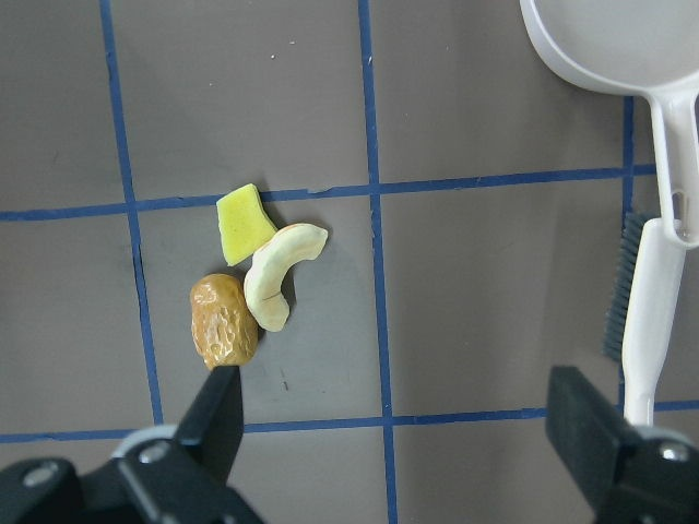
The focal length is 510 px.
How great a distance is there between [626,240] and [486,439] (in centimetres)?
23.7

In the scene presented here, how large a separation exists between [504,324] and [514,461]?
137mm

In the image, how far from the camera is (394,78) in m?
0.49

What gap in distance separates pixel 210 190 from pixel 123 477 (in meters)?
0.44

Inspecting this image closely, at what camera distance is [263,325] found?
0.50 metres

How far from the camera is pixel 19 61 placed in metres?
0.50

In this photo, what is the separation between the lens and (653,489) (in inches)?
3.59

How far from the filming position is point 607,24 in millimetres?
473

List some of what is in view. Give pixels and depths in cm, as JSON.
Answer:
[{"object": "pale curved slice", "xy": [279, 274], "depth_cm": 47.5}, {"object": "yellow wedge", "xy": [246, 222], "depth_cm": 48.8}]

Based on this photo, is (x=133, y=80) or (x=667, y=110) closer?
(x=667, y=110)

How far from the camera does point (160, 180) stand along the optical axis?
503 millimetres

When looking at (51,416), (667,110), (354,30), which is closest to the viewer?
(667,110)

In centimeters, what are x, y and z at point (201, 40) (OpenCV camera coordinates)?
(-14.8, -21.4, 49.0)

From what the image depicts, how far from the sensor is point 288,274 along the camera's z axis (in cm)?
50.5

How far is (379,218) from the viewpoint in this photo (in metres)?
0.50

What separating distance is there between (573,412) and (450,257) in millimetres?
377

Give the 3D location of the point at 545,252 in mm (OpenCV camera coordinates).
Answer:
(186, -8, 491)
